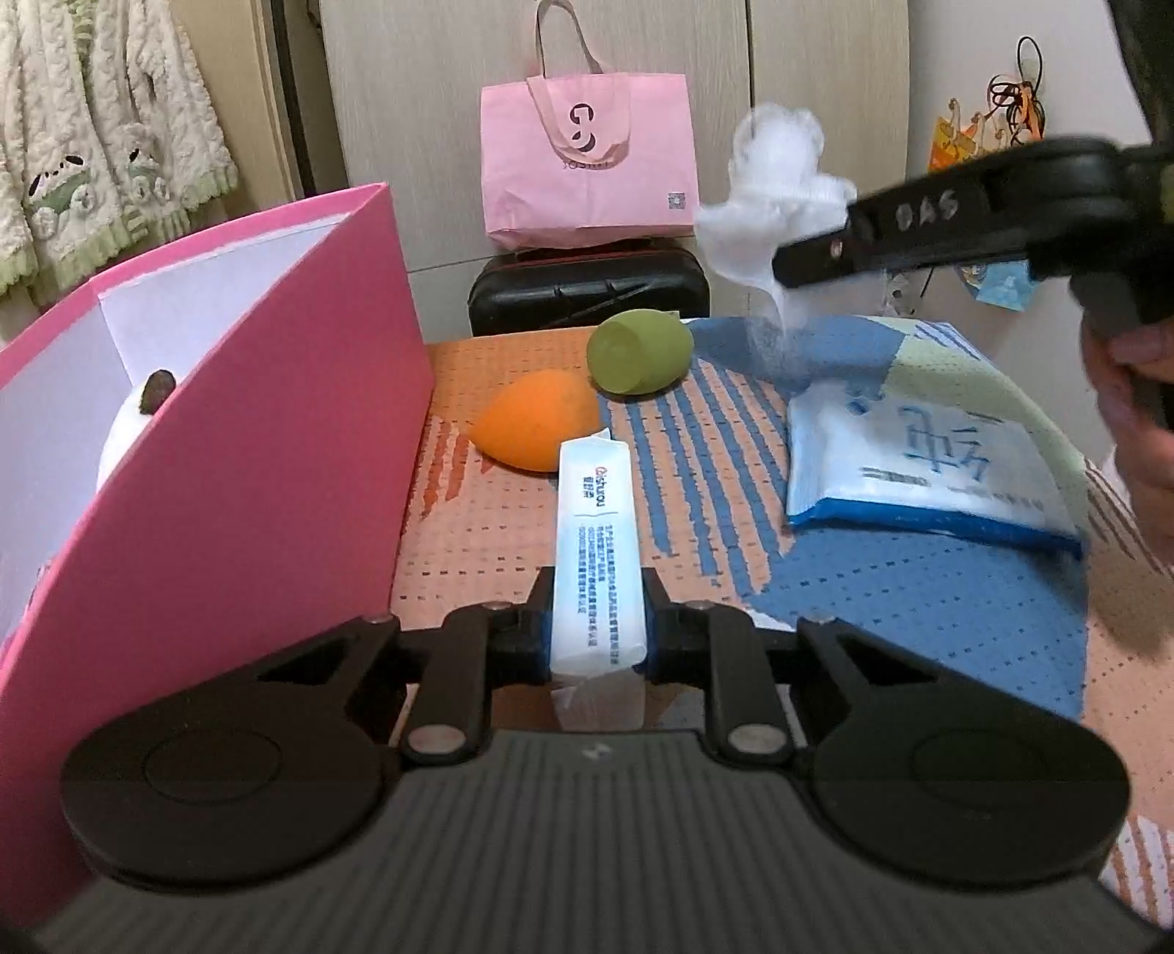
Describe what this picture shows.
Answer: A black gripper holds a narrow white pack above a colourful patterned cloth, with a pink open-topped box on the left, small rounded orange and green objects ahead, and a hand holding another black tool on the right.
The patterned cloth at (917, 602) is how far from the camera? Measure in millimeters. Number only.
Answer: 153
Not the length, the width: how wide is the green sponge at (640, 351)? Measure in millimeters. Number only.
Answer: 51
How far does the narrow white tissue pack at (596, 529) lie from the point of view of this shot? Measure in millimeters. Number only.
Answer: 140
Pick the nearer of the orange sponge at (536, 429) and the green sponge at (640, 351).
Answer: orange sponge
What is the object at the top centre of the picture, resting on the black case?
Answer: It is a pink bag with handles.
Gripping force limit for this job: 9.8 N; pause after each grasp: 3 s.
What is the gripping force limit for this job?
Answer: 9.8 N
